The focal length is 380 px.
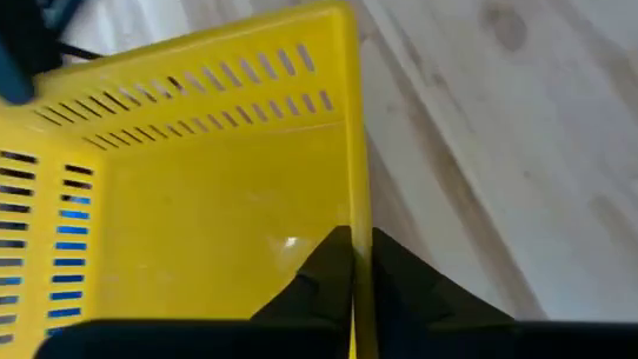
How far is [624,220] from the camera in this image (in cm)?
18.9

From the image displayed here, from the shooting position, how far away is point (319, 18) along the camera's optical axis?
125 mm

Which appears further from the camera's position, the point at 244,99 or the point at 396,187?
the point at 396,187

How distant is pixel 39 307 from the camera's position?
0.187 metres

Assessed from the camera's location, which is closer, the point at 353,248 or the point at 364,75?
the point at 353,248

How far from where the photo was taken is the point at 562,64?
0.206m

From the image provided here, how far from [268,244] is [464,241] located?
128mm

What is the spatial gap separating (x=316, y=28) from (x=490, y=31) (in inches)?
5.95

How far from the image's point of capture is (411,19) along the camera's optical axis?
0.848ft

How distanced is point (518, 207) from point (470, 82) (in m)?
0.082

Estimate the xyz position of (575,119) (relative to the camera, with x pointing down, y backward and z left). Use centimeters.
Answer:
(-3.3, -20.3, -14.0)

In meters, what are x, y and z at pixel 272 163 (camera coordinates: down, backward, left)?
(-0.008, -0.185, 0.022)

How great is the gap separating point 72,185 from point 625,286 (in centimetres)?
29.3

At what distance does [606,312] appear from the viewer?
0.632 ft

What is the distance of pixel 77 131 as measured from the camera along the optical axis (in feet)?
0.632

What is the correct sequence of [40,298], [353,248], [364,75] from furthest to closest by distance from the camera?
1. [364,75]
2. [40,298]
3. [353,248]

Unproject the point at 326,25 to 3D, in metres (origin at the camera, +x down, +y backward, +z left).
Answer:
(-0.052, -0.127, -0.003)

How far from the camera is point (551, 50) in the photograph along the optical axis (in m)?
0.210

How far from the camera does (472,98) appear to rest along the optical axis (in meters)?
0.234

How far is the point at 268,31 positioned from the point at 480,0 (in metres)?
0.166

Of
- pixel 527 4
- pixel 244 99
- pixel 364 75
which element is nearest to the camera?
pixel 244 99

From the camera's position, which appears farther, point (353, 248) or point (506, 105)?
point (506, 105)

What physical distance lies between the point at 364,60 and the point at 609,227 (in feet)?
0.604
